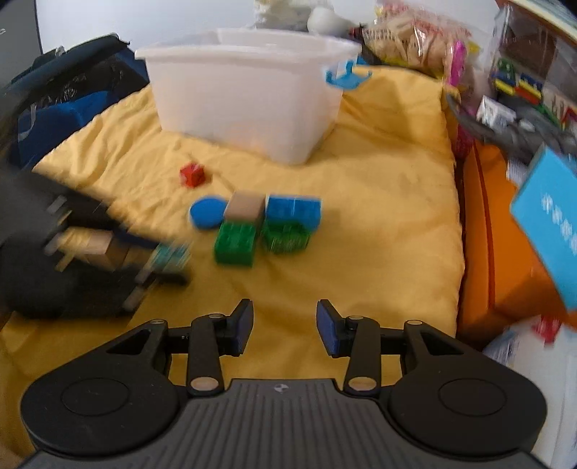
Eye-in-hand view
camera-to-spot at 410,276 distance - 8.5 in
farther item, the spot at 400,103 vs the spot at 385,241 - the spot at 400,103
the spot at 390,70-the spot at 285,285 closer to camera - the spot at 285,285
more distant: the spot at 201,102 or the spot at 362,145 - the spot at 362,145
